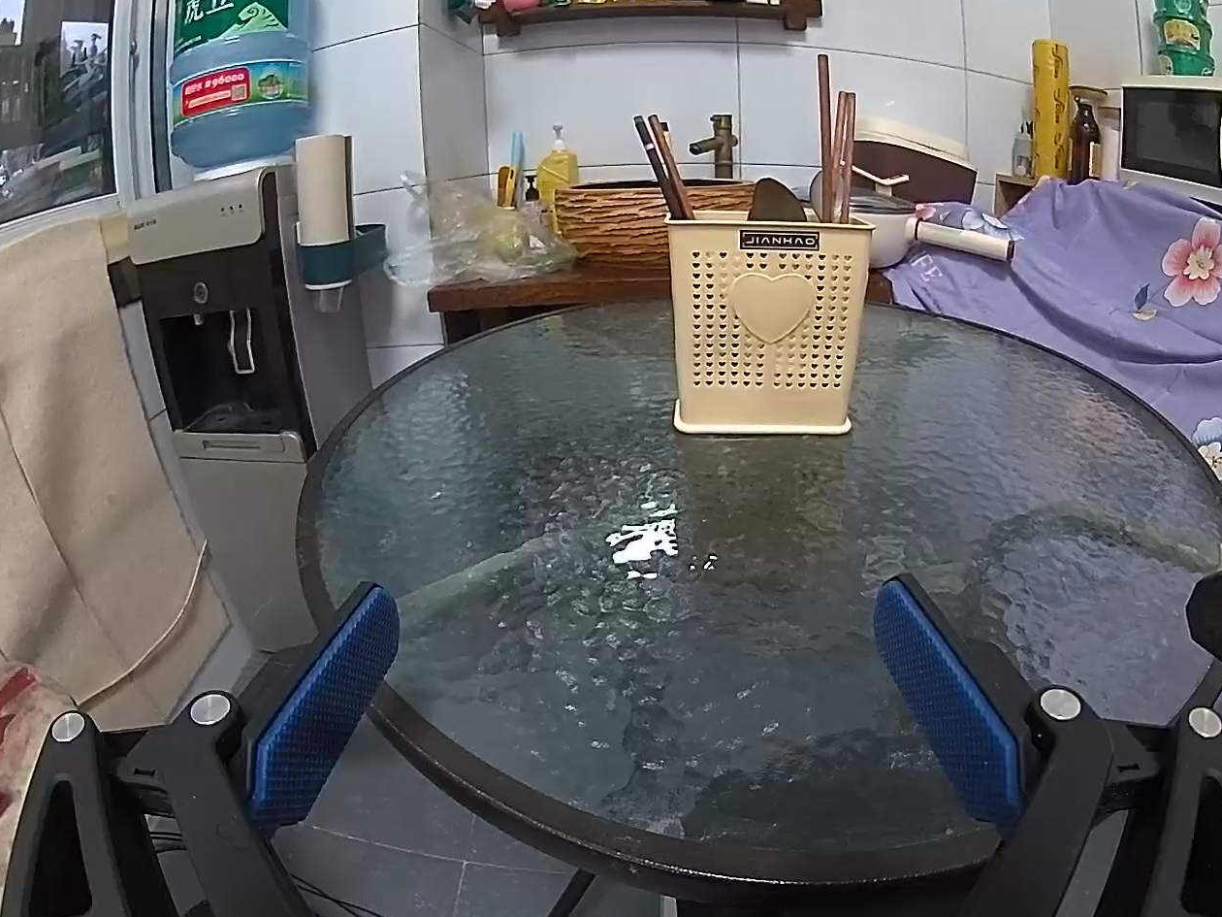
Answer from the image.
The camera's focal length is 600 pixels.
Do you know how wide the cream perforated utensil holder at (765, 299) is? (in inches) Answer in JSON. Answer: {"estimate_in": 5.1}
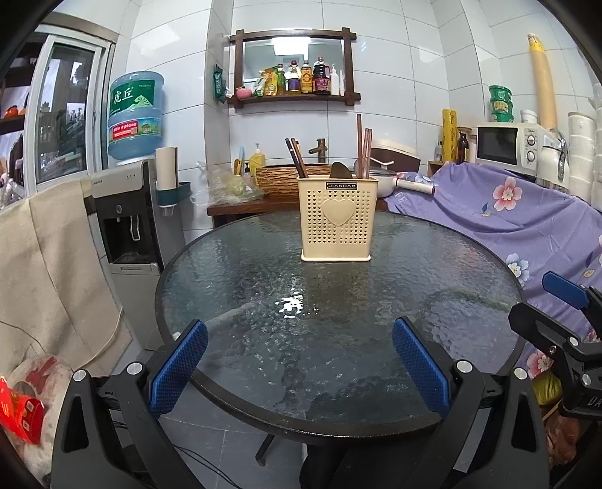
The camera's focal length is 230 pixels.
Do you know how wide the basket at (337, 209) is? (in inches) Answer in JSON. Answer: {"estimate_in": 5.1}
